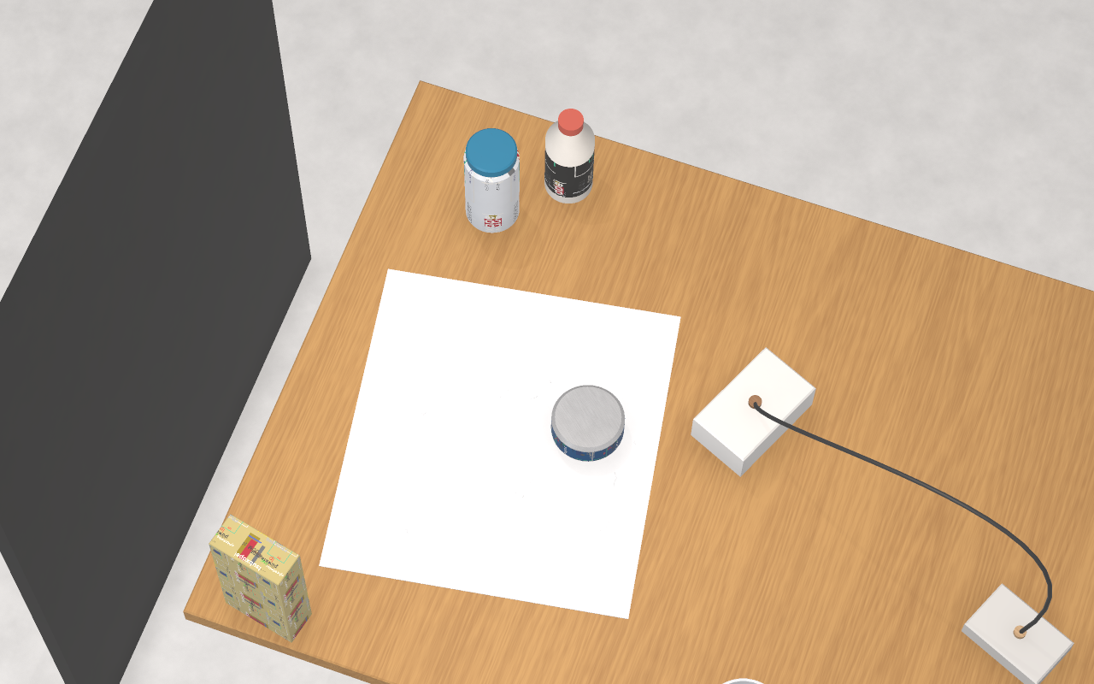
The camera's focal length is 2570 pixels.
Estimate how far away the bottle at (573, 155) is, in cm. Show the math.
Actual span ≈ 5.7 cm
Edge pixels: (545, 155), (593, 156)
Span in pixels = √((593 - 545)² + (156 - 155)²) = 48 px
Distance from the camera = focal length · actual span / span in pixels = 2570 · 5.7 / 48 = 305.2 cm
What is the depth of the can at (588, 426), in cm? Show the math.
Actual span ≈ 9.0 cm
Edge pixels: (588, 385), (588, 461)
Span in pixels = 461 - 385 = 76 px
Distance from the camera = focal length · actual span / span in pixels = 2570 · 9.0 / 76 = 304.3 cm
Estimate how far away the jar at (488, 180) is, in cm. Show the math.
Actual span ≈ 6.4 cm
Edge pixels: (464, 180), (519, 180)
Span in pixels = 519 - 464 = 55 px
Distance from the camera = focal length · actual span / span in pixels = 2570 · 6.4 / 55 = 299.1 cm
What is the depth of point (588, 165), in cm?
306.3
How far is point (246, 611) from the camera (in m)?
2.87
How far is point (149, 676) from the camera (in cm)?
350.1
